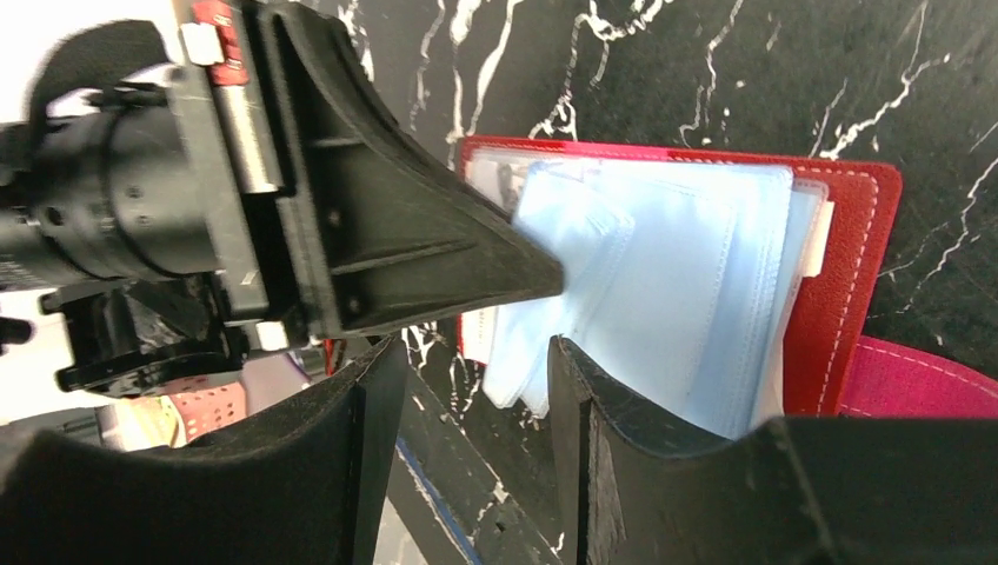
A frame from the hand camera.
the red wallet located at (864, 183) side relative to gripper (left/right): Right.
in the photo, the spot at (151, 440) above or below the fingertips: Below.
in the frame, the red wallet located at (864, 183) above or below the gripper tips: Above.
